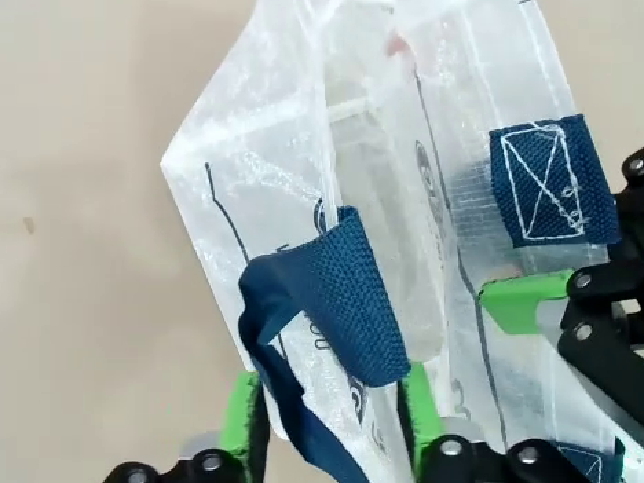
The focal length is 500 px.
**Question:** what depth is the point at (28, 182) at
**Answer:** 31.7 centimeters.

**Question:** what depth is the point at (569, 6) at
**Answer:** 44.5 centimeters.

**Question:** what depth is the point at (237, 463) at
**Answer:** 10.3 centimeters.

